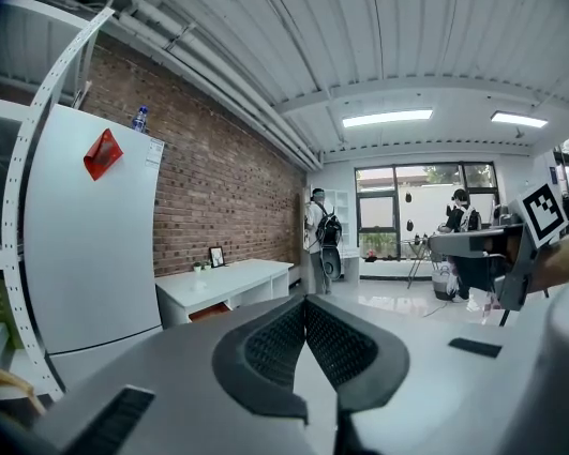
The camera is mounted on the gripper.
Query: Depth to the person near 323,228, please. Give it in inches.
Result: About 81.2 in
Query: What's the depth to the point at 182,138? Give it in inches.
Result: About 48.3 in
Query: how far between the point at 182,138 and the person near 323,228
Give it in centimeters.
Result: About 182.9 cm
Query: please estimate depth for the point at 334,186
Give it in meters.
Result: About 3.543 m
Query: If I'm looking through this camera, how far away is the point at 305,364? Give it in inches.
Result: About 43.6 in
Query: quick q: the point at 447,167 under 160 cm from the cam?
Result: No
